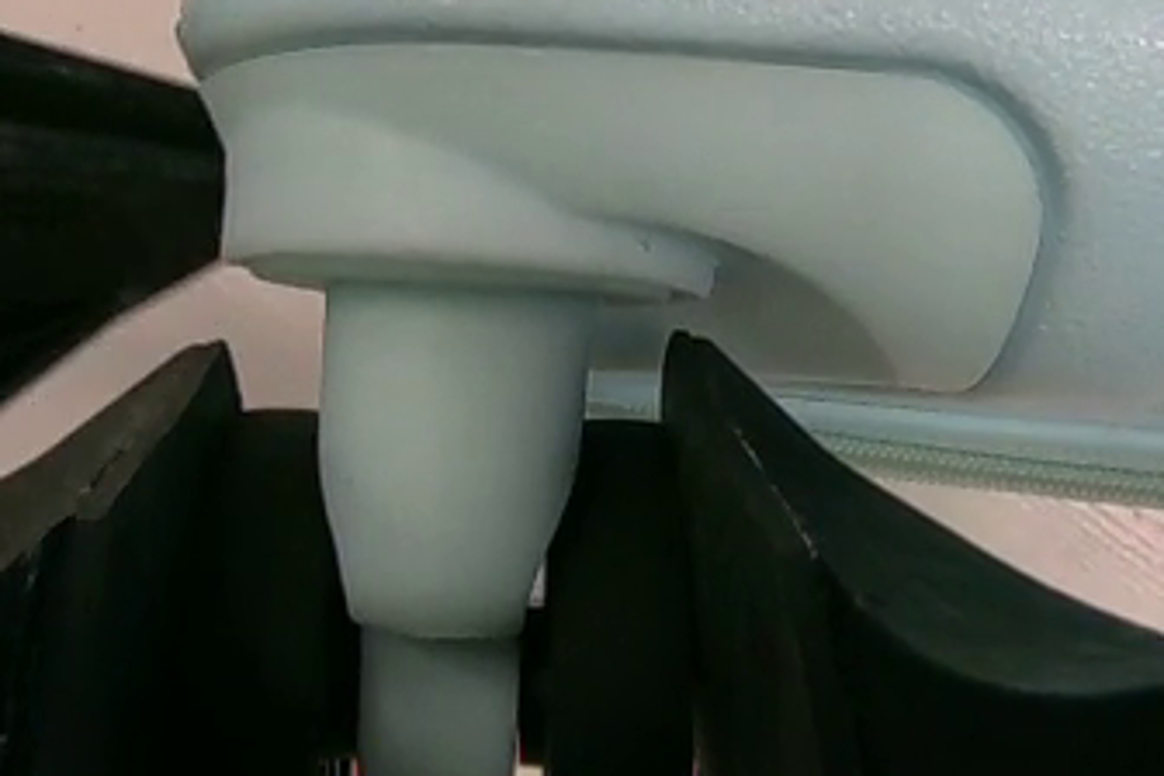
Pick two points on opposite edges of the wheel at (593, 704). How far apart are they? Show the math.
Physical size ≈ 1.3 cm
Opposite edges: (538, 704), (687, 704)
Size in pixels = 687 - 538 = 149 px
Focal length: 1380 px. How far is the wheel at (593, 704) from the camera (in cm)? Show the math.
Depth = focal length * physical size / size in pixels = 1380 * 1.3 / 149 = 12.0 cm
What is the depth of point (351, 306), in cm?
12.2
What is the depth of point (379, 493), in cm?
11.9
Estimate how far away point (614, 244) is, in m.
0.12
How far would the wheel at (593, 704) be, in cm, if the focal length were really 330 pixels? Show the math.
Depth = focal length * physical size / size in pixels = 330 * 1.3 / 149 = 2.9 cm
